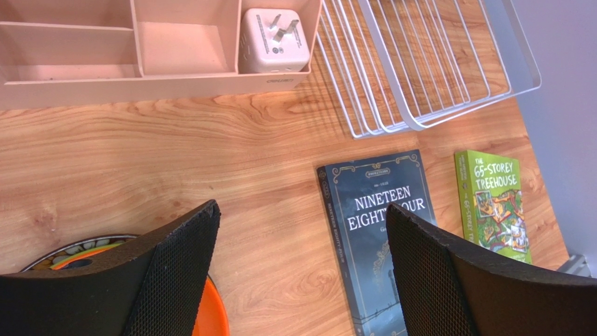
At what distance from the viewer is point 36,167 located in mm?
230

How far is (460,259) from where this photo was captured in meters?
0.079

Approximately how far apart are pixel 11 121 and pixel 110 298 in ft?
0.808

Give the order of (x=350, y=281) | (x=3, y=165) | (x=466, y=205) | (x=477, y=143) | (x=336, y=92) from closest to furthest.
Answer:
(x=3, y=165)
(x=350, y=281)
(x=336, y=92)
(x=466, y=205)
(x=477, y=143)

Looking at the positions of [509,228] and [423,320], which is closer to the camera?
[423,320]

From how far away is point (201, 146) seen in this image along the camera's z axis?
11.55 inches

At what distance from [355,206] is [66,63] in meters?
0.296

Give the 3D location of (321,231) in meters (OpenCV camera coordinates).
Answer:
(0.026, 0.071, 0.337)

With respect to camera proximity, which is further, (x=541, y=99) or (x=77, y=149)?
(x=541, y=99)

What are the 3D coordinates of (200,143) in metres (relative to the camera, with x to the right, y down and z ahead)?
(-0.094, -0.023, 0.293)

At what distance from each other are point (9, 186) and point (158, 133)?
11.0 centimetres

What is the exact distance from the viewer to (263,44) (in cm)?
27.8

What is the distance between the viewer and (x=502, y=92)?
0.600 metres

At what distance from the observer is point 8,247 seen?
0.214 meters

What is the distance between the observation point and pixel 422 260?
0.102 metres

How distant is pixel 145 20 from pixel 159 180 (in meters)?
0.138

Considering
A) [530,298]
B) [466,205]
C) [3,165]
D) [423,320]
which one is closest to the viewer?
[530,298]

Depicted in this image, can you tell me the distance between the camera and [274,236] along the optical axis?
1.013 ft

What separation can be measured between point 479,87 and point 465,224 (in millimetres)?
274

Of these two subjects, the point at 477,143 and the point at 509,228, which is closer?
the point at 509,228

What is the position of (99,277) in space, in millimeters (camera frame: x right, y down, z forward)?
(-42, 23, 63)

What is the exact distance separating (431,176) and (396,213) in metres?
0.348

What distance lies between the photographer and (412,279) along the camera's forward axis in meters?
0.111
